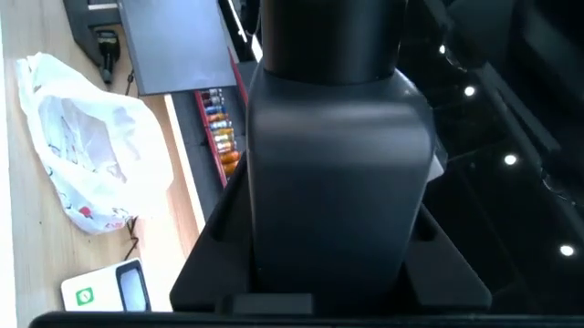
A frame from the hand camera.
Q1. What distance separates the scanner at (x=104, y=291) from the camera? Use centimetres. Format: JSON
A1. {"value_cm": 35.6}

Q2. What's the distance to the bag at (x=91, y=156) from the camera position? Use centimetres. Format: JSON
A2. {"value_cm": 59.6}

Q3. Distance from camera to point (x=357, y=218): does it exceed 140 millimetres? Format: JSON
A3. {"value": false}

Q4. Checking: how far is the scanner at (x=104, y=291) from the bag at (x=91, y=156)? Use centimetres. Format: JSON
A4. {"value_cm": 34.2}

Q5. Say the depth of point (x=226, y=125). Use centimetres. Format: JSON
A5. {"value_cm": 278.2}

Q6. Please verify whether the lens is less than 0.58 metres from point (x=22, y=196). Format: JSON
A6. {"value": true}

